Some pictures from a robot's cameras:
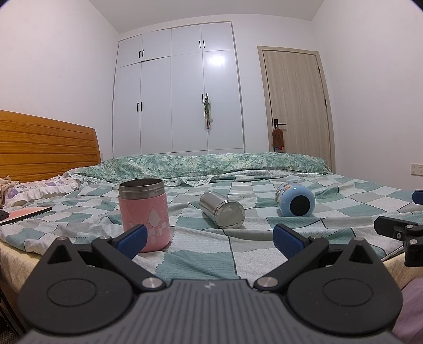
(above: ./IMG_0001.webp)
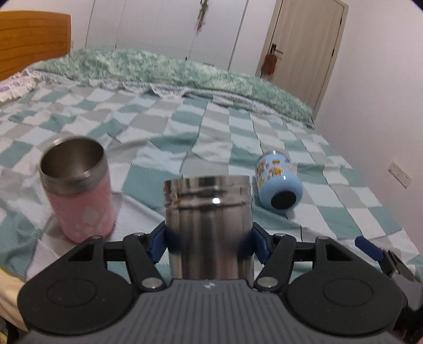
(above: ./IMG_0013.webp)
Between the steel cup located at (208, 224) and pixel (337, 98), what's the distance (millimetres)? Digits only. 2381
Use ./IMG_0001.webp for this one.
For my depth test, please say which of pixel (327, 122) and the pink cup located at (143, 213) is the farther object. pixel (327, 122)
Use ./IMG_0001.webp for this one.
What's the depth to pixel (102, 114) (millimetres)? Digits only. 2096
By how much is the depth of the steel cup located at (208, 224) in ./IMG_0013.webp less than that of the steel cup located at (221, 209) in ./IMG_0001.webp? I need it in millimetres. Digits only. 271
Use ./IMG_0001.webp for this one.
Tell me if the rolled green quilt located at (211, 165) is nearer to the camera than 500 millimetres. No
